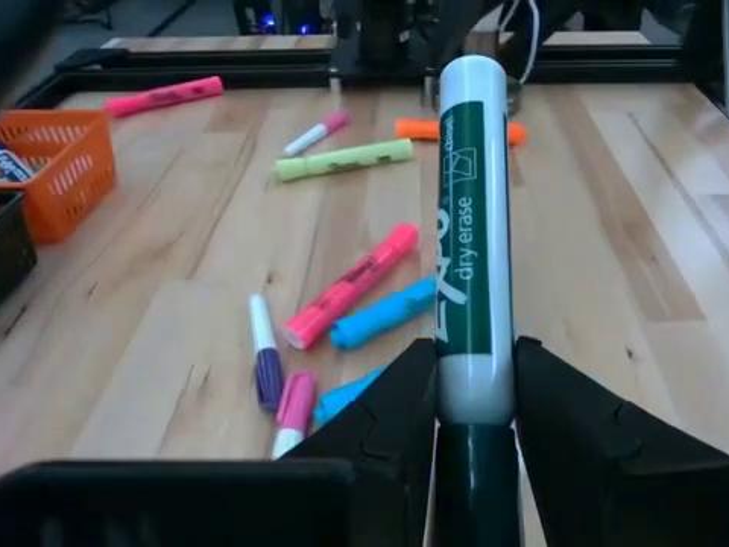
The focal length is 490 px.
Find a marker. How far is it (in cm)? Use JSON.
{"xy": [473, 228], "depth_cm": 10.7}
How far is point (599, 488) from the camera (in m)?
0.064
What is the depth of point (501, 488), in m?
0.088
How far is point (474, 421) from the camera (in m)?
0.092
